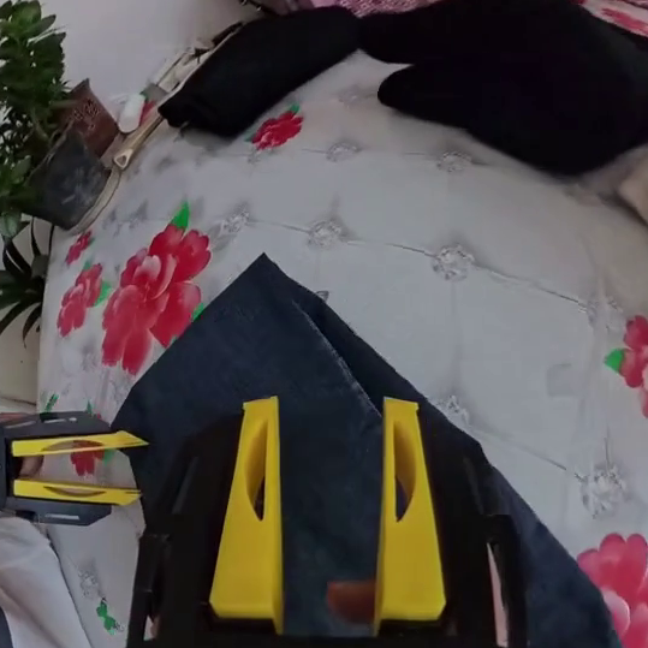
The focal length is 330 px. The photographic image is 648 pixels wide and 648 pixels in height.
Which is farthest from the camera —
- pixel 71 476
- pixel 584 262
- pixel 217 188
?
pixel 217 188

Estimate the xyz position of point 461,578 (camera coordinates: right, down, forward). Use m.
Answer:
(0.030, 0.050, 0.052)

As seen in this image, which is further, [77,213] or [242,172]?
[77,213]

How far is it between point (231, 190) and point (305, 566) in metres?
0.399

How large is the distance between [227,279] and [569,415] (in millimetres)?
306

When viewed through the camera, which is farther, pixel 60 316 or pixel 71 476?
pixel 60 316

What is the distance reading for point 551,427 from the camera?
0.174 meters

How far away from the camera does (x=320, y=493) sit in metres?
0.188

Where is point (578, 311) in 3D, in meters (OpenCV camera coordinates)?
(0.175, -0.019, 0.198)

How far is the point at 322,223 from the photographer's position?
1.023ft

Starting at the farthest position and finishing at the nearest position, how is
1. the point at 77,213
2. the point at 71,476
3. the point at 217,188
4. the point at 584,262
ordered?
the point at 77,213, the point at 217,188, the point at 71,476, the point at 584,262

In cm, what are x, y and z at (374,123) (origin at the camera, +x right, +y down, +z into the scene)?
(5.7, -23.0, 35.6)

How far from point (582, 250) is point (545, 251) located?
3.1 cm

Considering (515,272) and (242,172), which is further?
(242,172)

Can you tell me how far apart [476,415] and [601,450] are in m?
0.086

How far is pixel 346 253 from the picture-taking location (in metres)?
0.286

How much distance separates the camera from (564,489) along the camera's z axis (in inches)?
6.06

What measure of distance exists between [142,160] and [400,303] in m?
0.610

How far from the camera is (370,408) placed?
19.6cm

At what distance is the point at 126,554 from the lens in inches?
9.45

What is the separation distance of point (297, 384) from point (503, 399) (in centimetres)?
13.5

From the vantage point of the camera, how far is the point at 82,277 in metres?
0.482

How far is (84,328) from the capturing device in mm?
413
